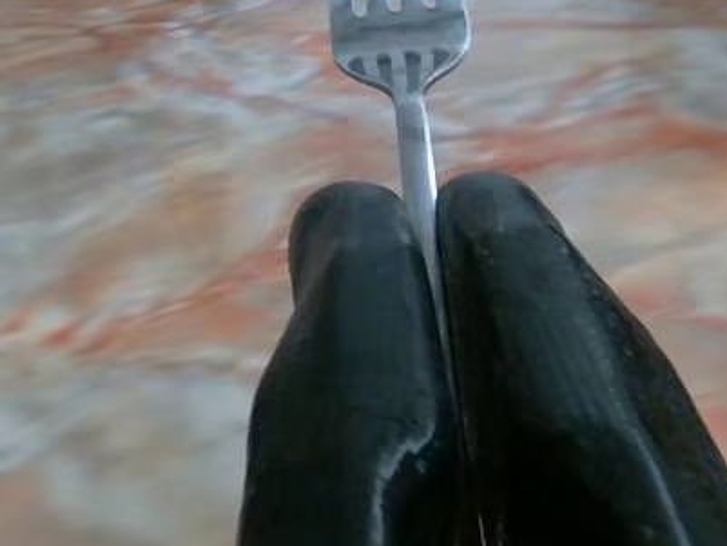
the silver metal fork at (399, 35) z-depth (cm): 12.4
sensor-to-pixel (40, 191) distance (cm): 39.4
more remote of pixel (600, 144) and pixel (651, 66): pixel (651, 66)
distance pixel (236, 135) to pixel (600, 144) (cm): 22.0
